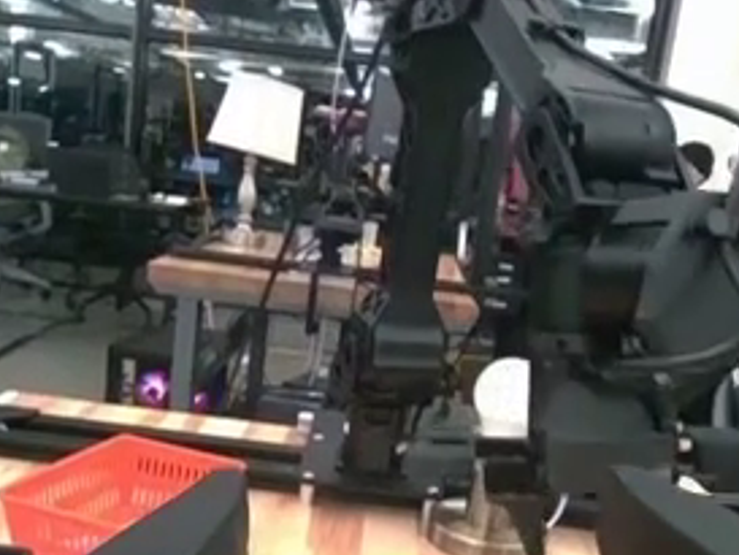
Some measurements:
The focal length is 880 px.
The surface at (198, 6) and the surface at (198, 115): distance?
0.51 m
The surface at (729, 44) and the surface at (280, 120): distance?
2.47 m
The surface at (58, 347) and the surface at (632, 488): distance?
4.36 m
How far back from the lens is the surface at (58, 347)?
4.17 m
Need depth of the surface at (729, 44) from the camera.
3.99 m
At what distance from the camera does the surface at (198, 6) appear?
4.29 m
